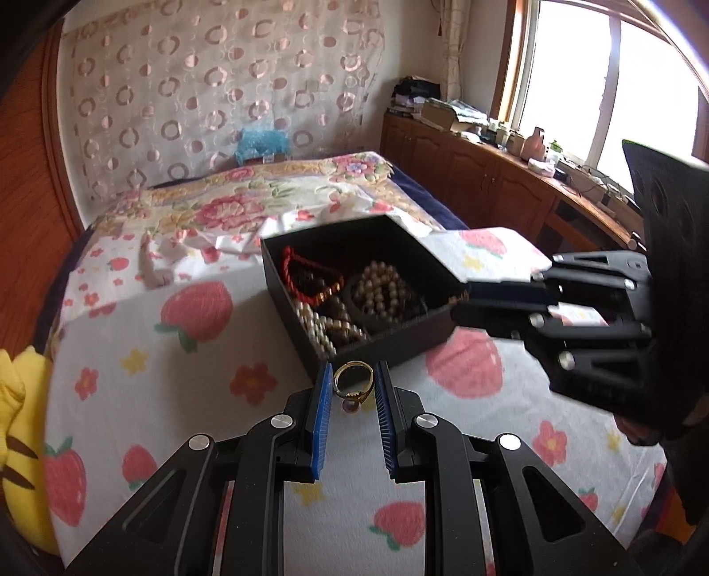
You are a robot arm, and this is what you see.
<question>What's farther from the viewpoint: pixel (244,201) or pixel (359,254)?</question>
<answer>Pixel (244,201)</answer>
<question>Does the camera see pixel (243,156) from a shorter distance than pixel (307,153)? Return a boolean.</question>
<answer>True</answer>
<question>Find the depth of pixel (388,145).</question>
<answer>6.3 feet</answer>
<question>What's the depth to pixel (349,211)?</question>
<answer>2.6 feet</answer>
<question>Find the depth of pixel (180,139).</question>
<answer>4.2 feet</answer>
